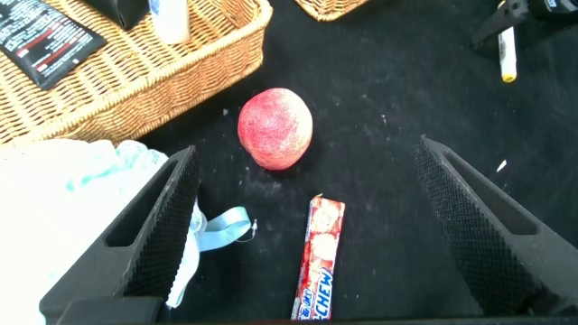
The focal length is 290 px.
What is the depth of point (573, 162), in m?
0.35
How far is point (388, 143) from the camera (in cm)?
32.2
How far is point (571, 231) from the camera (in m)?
0.32
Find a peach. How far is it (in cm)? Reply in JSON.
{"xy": [275, 128], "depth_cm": 23.3}
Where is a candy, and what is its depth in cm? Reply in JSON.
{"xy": [318, 262], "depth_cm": 24.3}
